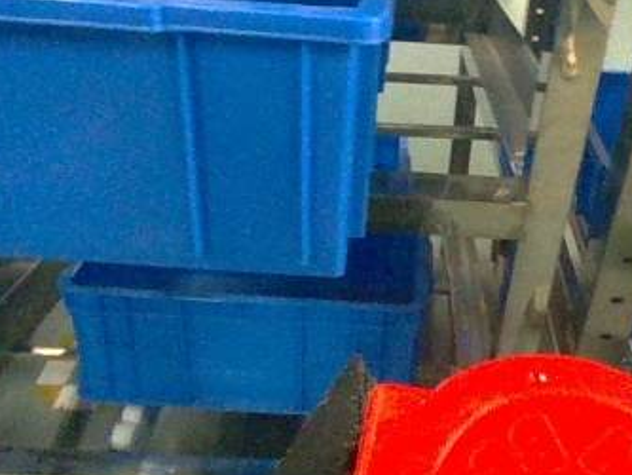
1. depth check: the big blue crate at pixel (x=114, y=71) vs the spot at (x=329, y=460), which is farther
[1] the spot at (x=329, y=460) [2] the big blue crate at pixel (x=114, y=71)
[2] the big blue crate at pixel (x=114, y=71)
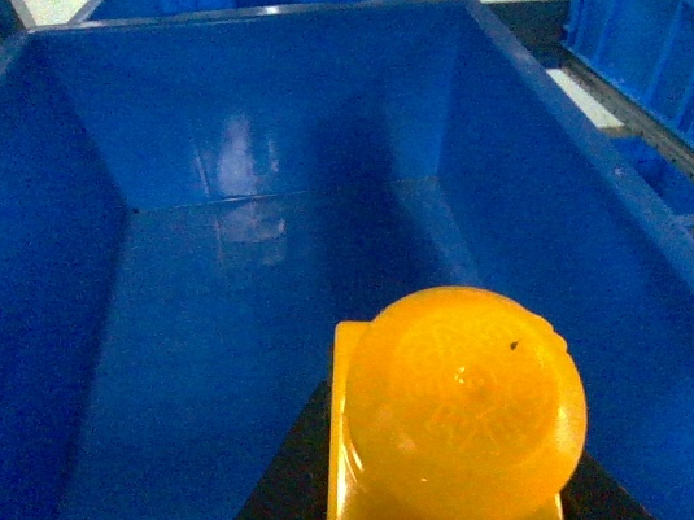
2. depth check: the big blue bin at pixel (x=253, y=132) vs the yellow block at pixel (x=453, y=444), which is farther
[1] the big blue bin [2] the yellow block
[1] the big blue bin
